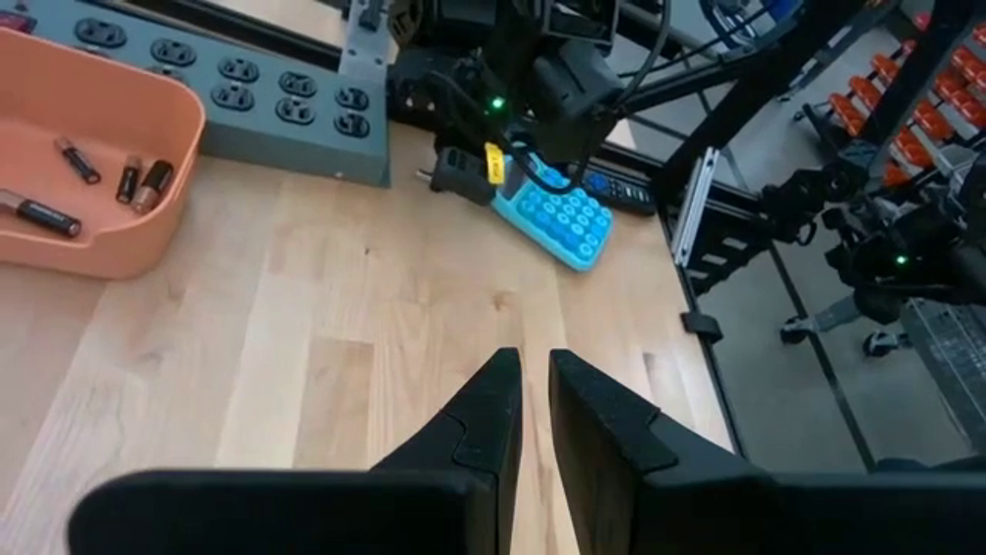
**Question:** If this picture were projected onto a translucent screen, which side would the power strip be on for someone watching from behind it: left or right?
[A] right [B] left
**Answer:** [A]

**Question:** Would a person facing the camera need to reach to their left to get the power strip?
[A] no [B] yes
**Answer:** [A]

